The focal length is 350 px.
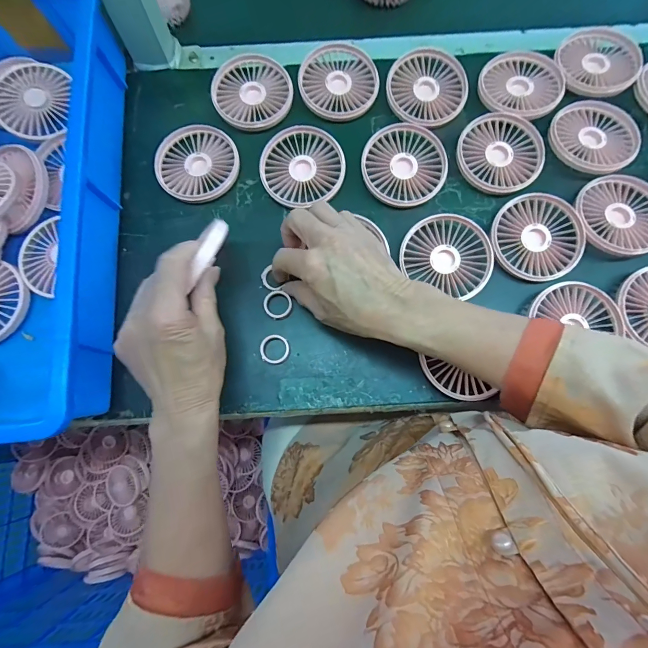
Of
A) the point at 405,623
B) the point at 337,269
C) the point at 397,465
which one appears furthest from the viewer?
the point at 337,269

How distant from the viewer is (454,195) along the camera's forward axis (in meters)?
0.376

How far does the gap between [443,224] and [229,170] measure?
0.230 meters

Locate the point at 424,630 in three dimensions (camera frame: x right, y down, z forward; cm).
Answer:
(4.7, 14.2, 16.3)

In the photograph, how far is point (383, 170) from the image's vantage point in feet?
1.219

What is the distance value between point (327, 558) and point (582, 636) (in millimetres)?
118

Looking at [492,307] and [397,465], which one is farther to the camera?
[492,307]

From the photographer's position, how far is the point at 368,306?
270 mm

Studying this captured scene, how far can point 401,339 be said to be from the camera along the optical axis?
0.885 feet

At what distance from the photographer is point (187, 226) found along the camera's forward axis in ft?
1.239

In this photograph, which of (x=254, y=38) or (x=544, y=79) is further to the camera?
(x=254, y=38)

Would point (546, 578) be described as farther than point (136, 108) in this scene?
No

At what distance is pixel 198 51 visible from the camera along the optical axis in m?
0.421

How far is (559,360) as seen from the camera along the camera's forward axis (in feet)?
0.790

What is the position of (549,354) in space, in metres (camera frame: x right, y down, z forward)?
(0.159, 0.021, 0.247)

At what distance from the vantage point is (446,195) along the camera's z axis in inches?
14.74

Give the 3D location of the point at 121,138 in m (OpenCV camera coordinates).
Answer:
(-0.221, -0.203, 0.384)

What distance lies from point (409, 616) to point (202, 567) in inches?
6.54

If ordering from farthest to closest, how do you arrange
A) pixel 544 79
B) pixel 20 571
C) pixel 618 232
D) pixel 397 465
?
pixel 20 571 → pixel 544 79 → pixel 618 232 → pixel 397 465

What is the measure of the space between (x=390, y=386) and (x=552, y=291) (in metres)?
0.181

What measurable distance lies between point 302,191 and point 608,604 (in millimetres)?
371

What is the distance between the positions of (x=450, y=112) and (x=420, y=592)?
0.434 meters

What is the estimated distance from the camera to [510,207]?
0.359 m
